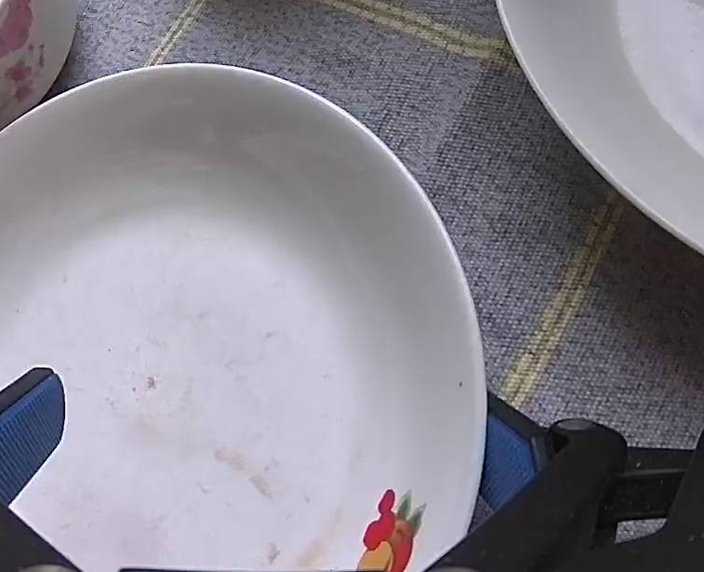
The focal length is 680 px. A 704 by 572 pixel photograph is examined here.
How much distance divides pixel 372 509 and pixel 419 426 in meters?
0.022

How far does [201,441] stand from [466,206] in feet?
0.291

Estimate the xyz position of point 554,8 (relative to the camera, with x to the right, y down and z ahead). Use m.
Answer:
(0.054, -0.069, 0.164)

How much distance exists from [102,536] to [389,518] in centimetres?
7.6

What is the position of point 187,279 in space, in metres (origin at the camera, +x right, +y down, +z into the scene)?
(-0.041, -0.001, 0.171)

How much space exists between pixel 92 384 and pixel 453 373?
9.8cm

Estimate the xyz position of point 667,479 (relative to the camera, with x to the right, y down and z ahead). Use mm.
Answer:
(44, 27, 87)

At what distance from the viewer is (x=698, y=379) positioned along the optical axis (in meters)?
0.152

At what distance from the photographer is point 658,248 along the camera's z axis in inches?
6.40

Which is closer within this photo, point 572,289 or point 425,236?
point 425,236

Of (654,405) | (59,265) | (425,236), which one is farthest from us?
(59,265)

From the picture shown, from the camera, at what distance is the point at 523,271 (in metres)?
0.171

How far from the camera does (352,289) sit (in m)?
0.154

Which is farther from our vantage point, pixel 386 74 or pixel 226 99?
pixel 386 74

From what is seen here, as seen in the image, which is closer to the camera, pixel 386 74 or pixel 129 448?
pixel 129 448

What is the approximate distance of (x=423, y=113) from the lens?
0.618 feet

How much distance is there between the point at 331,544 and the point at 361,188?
0.077 metres

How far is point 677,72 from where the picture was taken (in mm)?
168

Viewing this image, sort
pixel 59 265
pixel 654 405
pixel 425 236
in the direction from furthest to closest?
pixel 59 265 > pixel 654 405 > pixel 425 236

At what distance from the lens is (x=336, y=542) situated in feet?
0.470

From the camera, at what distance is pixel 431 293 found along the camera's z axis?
133mm

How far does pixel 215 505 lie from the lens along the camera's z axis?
0.157 meters

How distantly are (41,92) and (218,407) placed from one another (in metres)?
0.128
